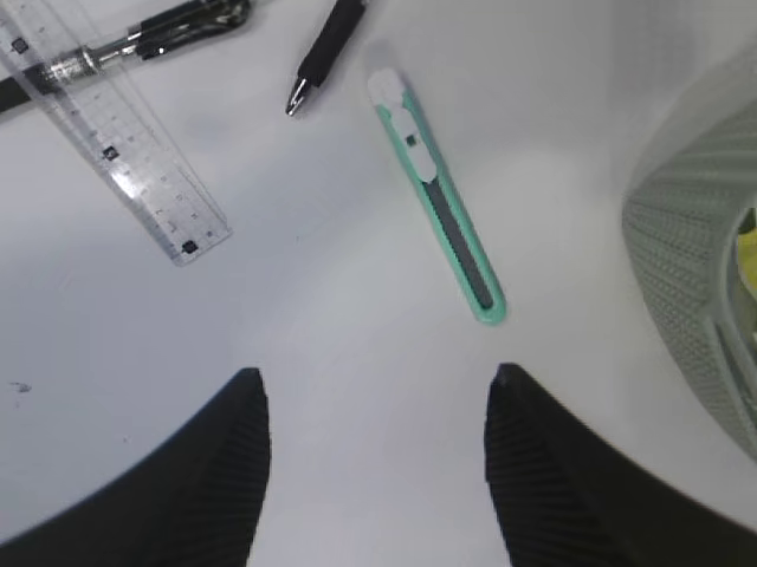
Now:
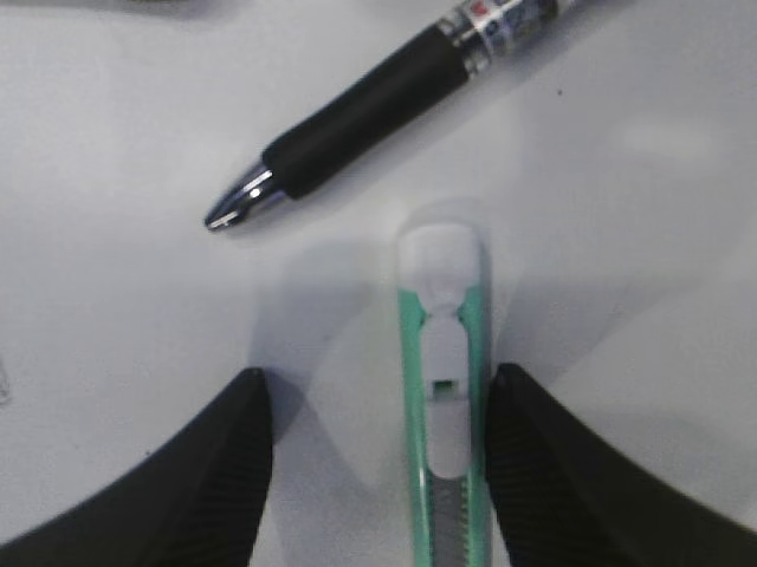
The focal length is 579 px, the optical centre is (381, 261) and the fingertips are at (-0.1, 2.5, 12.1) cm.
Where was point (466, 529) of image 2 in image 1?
[452, 210]
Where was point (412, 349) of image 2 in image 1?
[390, 129]
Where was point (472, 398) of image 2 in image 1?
[426, 141]
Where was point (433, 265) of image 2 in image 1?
[384, 88]
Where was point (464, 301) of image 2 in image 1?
[403, 99]
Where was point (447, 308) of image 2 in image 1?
[397, 105]
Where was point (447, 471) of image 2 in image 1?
[429, 177]
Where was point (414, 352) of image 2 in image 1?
[392, 130]
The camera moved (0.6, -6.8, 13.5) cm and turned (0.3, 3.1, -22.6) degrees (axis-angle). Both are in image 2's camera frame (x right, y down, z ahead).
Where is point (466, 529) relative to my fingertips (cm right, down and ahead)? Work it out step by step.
Match in image 1: (452, 210)
Lens distortion: small
Corrected for the turn = (452, 210) rotated by (-0.3, -3.1, 22.6) degrees = (435, 238)
Shift in y = 238 - 529 = -291 px
Pixels from centre = 238 - 261 = -23 px
Depth = (focal length * move down - pixels from centre * move ahead) / shift = (579 * (-6.8) - (-23) * 13.5) / (-291) = (-3937.2 - (-310.5)) / (-291) = -3626.7 / (-291) = 12.5 cm
Right of the camera = (x - centre x) * depth / focal length = (466 - 381) * 12.5 / 579 = 1.8 cm
Down from the camera = (y - centre y) * depth / focal length = (529 - 261) * 12.5 / 579 = 5.8 cm
Offset = (right, down, depth) - fingertips = (1.8, 5.8, 12.5) - (-0.1, 2.5, 12.1) = (1.9, 3.3, 0.4) cm
If I closed now, would that point be between the fingertips? no
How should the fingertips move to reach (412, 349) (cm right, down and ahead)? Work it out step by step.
Match in image 1: (390, 129)
Lens distortion: small
Corrected for the turn = (390, 129) rotated by (-0.3, -3.1, 22.6) degrees = (409, 140)
Shift in y = 140 - 349 = -209 px
Pixels from centre = 140 - 261 = -121 px
Depth = (focal length * move down - pixels from centre * move ahead) / shift = (579 * (-6.8) - (-121) * 13.5) / (-209) = (-3937.2 - (-1633.5)) / (-209) = -2303.7 / (-209) = 11.0 cm
Right of the camera = (x - centre x) * depth / focal length = (412 - 381) * 11.0 / 579 = 0.6 cm
Down from the camera = (y - centre y) * depth / focal length = (349 - 261) * 11.0 / 579 = 1.7 cm
Offset = (right, down, depth) - fingertips = (0.6, 1.7, 11.0) - (-0.1, 2.5, 12.1) = (0.7, -0.8, -1.1) cm
If I closed now, would that point be between the fingertips? maybe
